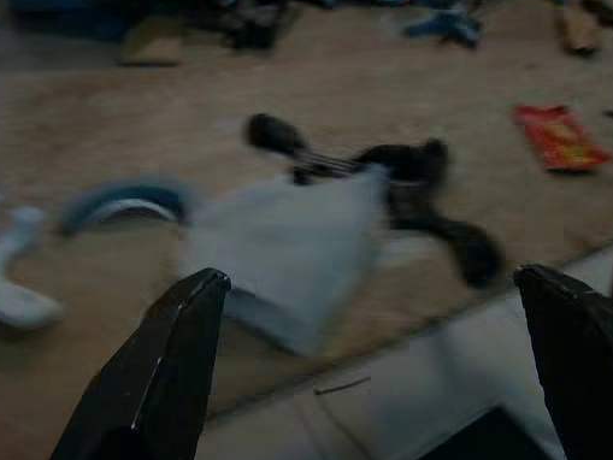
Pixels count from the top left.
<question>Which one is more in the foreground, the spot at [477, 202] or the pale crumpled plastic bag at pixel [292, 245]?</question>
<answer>The pale crumpled plastic bag at pixel [292, 245] sits closer.</answer>
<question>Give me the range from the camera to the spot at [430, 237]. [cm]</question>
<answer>It's roughly 23.3 centimetres from the lens.</answer>
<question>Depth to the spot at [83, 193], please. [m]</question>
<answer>It's about 0.251 metres away.</answer>
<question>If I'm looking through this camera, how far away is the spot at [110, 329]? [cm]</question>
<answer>It's about 18.9 centimetres away.</answer>
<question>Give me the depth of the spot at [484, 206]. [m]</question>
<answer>It's about 0.254 metres away.</answer>
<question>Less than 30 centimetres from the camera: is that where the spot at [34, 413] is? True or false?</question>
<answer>True</answer>
